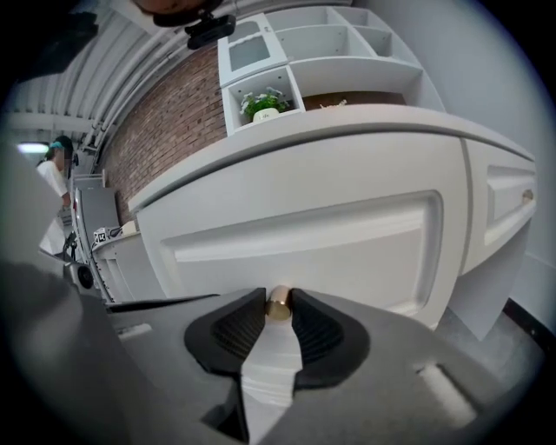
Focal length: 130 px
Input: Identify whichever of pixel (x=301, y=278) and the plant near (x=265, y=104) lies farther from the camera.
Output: the plant near (x=265, y=104)
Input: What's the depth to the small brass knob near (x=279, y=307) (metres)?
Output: 0.098 metres
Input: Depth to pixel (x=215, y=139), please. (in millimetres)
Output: 741 millimetres
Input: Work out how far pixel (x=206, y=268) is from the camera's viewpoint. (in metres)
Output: 0.114 metres
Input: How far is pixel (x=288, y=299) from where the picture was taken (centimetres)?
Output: 10.0 centimetres
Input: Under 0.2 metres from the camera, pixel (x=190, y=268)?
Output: yes
